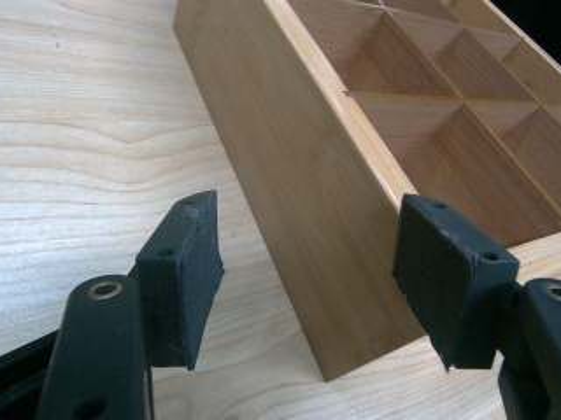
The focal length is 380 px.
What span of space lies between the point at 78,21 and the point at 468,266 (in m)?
0.239

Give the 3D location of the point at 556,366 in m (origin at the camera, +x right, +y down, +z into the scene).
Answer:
(0.038, 0.022, 0.053)

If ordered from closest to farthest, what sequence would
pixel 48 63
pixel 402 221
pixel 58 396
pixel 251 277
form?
1. pixel 58 396
2. pixel 402 221
3. pixel 251 277
4. pixel 48 63

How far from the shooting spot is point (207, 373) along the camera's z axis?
0.437ft

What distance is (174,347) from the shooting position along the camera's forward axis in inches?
3.01

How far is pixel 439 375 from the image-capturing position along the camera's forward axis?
16.9 cm

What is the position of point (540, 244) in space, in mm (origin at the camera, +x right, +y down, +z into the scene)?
(87, 11, 128)

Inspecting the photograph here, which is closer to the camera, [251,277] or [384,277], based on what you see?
[384,277]

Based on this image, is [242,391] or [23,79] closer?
[242,391]

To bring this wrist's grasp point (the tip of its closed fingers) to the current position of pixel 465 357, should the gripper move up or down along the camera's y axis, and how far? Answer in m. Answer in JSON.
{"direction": "down", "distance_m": 0.022}

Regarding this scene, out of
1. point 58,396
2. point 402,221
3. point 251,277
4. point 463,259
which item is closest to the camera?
point 58,396

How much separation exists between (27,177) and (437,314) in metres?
0.155

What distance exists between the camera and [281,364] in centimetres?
14.5

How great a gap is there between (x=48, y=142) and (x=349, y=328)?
146 millimetres

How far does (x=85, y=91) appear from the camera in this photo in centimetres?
18.5

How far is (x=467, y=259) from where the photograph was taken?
0.227 feet

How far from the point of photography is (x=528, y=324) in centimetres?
6.2

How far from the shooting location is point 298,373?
0.146 meters

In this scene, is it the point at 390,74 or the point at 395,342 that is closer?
the point at 395,342

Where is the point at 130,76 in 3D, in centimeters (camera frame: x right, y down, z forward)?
(-8.2, -7.3, 20.4)

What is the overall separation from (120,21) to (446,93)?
19.1 centimetres

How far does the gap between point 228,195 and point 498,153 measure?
11.9cm

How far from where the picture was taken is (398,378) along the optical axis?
161 mm

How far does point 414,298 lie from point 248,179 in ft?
0.361

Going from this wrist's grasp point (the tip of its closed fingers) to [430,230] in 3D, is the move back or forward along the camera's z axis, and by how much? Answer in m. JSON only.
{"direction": "back", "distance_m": 0.032}

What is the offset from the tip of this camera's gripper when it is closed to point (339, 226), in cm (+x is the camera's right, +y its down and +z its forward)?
(1.2, -0.1, 1.9)

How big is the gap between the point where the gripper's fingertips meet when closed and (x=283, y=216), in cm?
4.8
